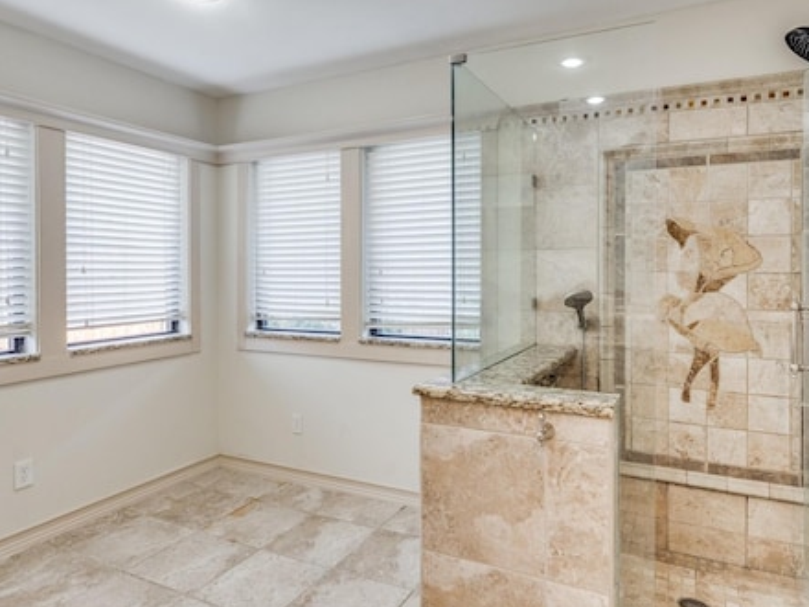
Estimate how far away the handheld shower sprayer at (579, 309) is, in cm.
222.7
